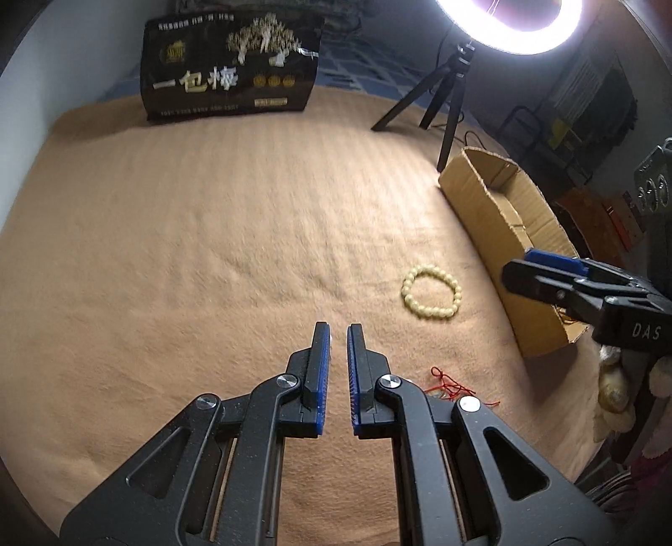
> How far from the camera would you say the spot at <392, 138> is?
13.9 inches
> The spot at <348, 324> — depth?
7.5 inches
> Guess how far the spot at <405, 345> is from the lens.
7.6 inches
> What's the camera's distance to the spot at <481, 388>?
7.4 inches
